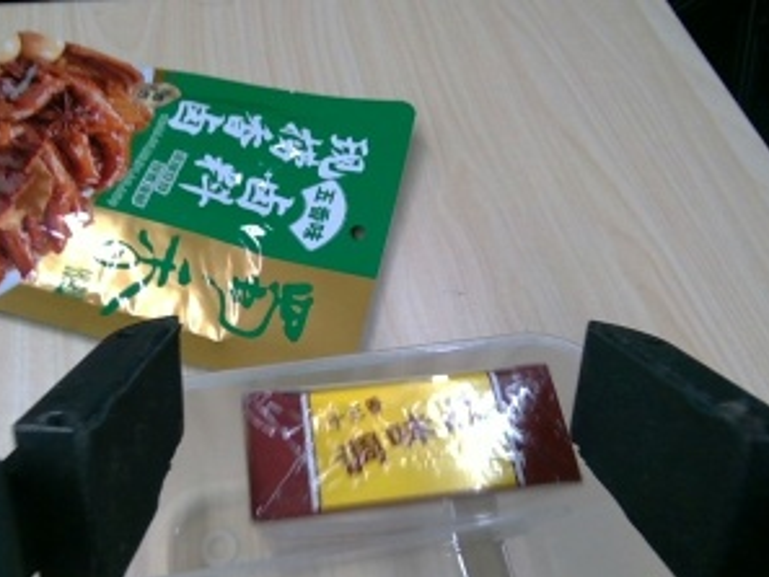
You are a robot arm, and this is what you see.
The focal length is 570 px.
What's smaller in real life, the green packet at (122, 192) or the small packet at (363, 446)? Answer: small packet
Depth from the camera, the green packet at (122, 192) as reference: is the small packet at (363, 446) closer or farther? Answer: closer
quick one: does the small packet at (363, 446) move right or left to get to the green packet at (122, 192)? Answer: left
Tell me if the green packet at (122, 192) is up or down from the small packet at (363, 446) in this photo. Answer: up
